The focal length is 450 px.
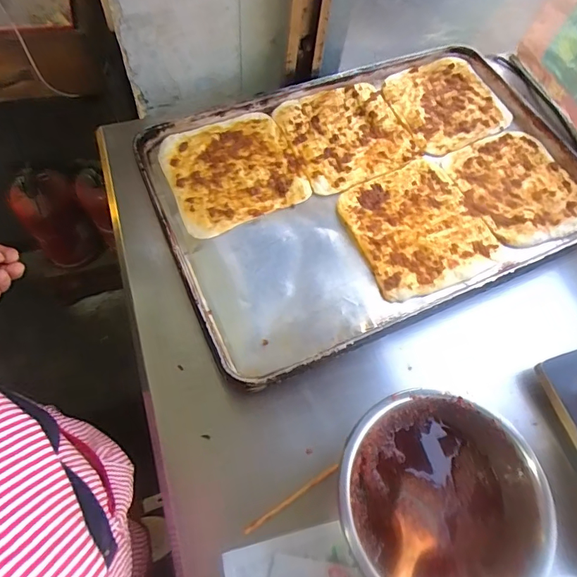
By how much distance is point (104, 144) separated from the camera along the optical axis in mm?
696

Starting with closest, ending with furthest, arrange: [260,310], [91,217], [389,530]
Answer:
[389,530] → [260,310] → [91,217]

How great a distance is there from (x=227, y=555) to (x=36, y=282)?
108.2cm

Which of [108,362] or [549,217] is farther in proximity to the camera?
[108,362]

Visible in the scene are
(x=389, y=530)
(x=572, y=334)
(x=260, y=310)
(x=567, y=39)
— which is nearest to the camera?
(x=389, y=530)

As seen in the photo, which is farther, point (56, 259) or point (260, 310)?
point (56, 259)

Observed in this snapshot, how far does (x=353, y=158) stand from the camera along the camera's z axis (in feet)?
2.164

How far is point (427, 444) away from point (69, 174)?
0.927 meters

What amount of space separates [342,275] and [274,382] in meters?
0.167

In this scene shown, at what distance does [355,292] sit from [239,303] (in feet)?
0.481

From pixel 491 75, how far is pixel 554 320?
441 mm

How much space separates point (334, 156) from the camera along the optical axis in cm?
65.8

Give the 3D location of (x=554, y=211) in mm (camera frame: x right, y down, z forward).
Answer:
(383, -112, 637)

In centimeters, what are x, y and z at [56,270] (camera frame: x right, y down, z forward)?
(-64.9, -5.1, 124.4)

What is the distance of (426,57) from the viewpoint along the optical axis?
766 millimetres

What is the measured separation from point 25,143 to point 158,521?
0.992 m

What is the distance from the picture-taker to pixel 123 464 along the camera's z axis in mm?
477

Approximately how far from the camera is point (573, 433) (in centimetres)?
53.4

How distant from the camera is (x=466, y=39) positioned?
0.767 m

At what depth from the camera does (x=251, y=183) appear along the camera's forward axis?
0.621 metres

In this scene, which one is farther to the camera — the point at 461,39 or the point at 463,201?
the point at 461,39

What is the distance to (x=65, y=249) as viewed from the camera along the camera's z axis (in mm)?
1188

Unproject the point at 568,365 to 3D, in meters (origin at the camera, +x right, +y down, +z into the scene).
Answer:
(0.349, 0.096, 0.561)
